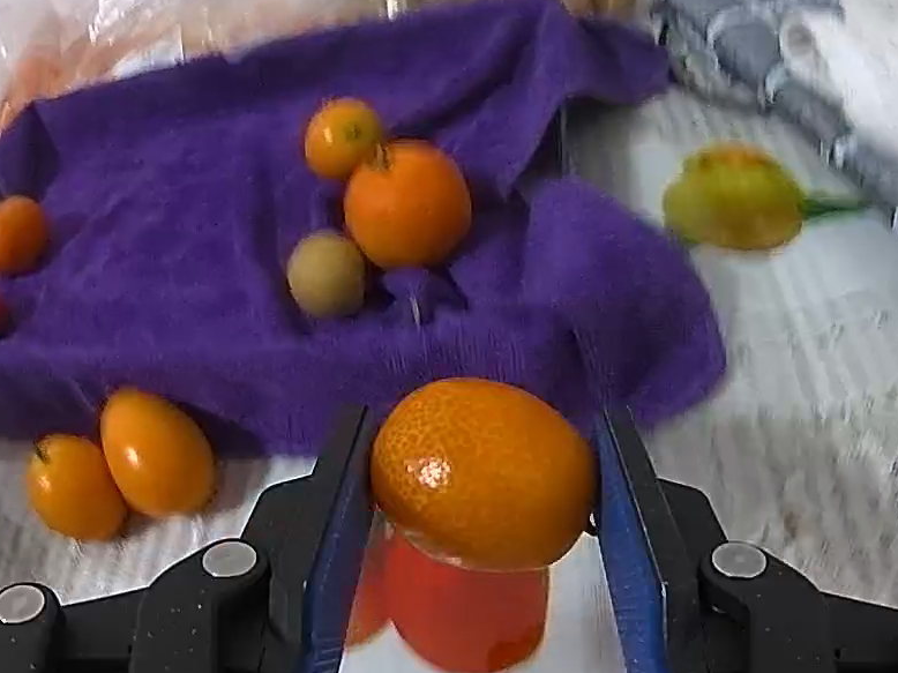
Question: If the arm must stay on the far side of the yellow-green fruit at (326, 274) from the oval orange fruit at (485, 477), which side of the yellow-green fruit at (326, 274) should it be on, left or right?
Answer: left

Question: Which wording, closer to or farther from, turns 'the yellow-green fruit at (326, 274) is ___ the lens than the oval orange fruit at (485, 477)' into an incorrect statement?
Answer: closer to

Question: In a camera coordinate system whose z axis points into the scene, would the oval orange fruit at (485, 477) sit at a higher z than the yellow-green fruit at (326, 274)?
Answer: no

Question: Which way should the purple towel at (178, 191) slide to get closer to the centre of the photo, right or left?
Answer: right

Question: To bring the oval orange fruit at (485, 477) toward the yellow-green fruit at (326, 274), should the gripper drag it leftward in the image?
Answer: yes

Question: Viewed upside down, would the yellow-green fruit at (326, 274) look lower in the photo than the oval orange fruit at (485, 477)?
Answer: yes

